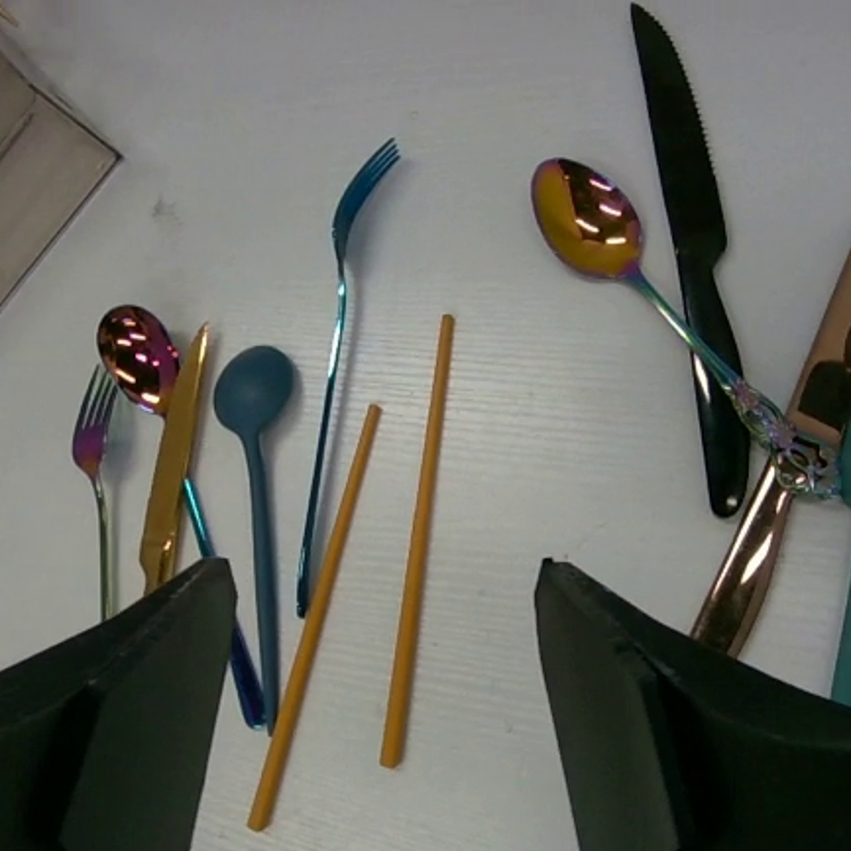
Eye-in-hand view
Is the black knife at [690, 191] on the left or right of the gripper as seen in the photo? right
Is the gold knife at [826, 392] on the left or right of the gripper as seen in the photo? right
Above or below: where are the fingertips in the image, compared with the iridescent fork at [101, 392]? below
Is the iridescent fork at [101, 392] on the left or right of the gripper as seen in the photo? left
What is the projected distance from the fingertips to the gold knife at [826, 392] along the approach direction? 11.4 centimeters
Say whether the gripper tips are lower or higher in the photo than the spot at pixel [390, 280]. lower
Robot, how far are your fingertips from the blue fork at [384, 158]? 25.3 centimeters
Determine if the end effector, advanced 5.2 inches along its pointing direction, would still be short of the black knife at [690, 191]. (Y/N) Y
